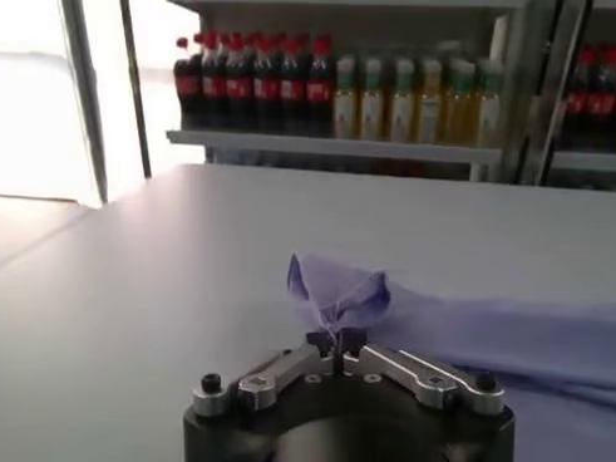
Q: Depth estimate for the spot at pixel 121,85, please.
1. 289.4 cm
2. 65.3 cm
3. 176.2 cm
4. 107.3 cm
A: 3
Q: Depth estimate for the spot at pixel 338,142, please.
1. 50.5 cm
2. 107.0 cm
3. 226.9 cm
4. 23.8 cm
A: 2
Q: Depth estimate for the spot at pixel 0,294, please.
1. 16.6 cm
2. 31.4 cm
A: 2
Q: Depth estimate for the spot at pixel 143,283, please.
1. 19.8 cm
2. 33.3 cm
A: 2
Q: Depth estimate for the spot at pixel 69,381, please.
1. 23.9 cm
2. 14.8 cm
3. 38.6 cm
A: 1
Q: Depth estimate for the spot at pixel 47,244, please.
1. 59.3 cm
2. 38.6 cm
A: 2
